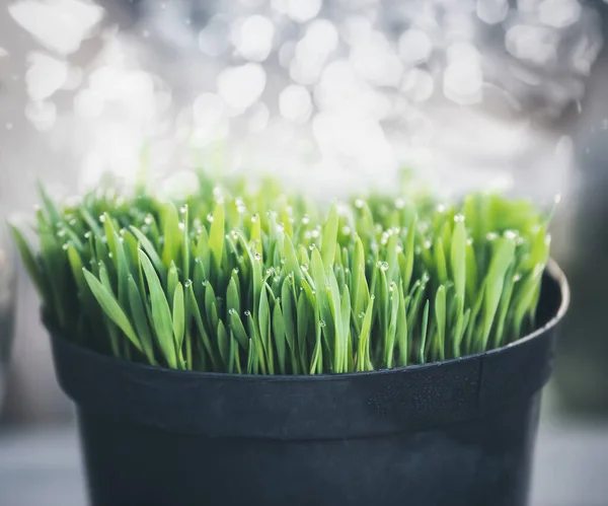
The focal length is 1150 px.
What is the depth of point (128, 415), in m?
0.271
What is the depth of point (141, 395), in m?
0.267
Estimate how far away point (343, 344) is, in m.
0.263
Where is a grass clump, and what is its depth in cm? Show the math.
Position in the image: (288, 277)
Opposite edges: (28, 269), (539, 281)
Apparent span = sqrt((539 - 28)**2 + (281 - 269)**2) = 511 px
Actual span ~ 12.4 cm
Depth = focal length * actual span / apparent span = 1150 * 12.4 / 511 = 27.9 cm
